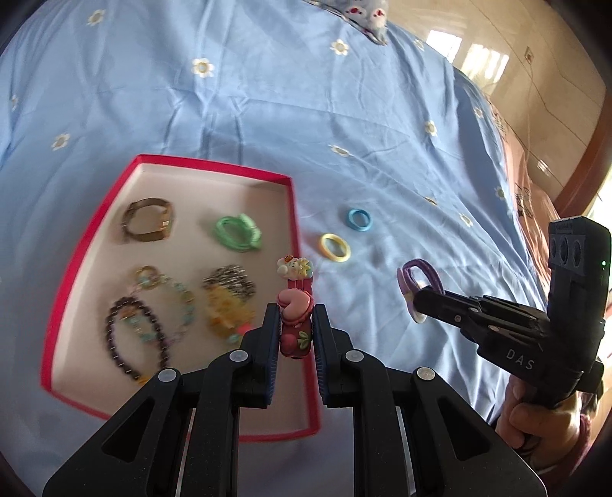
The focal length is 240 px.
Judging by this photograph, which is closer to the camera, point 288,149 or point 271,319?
point 271,319

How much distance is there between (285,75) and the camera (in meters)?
0.401

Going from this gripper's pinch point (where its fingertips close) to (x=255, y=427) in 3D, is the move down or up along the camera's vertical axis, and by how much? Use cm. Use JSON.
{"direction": "down", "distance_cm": 9.5}

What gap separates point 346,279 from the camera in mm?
251

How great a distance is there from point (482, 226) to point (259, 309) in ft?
2.144

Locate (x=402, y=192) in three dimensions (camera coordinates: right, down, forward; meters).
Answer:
(0.197, -0.108, 0.393)

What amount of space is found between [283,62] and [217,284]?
47.6 centimetres

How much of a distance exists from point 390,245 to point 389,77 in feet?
1.570

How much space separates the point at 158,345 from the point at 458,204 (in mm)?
661

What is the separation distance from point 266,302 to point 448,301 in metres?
0.152

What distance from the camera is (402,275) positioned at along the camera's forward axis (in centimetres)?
17.4

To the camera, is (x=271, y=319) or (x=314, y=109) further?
(x=314, y=109)

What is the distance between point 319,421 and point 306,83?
0.563m

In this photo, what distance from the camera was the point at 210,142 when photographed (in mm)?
354

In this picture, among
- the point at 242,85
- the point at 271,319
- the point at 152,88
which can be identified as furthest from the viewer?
the point at 242,85

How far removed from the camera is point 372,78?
44.7cm

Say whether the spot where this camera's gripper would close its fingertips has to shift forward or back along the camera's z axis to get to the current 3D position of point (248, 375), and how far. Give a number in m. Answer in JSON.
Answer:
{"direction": "back", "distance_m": 0.057}

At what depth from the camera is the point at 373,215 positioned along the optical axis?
33.5cm

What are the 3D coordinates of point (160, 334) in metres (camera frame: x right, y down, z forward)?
(-0.103, 0.063, 0.152)

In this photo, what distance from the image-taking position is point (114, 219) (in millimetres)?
200

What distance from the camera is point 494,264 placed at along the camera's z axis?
35.6 centimetres

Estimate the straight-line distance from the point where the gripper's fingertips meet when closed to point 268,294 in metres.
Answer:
0.088

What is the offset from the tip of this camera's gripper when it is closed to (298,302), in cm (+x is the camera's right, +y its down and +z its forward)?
(0.2, -0.9, -1.1)

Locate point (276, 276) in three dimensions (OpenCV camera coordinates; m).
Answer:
(-0.018, 0.024, 0.229)

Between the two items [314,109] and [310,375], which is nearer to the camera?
[310,375]

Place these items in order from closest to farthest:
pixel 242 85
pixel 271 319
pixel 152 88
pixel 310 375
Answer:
pixel 271 319 → pixel 310 375 → pixel 152 88 → pixel 242 85

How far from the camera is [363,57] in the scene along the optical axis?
1.373ft
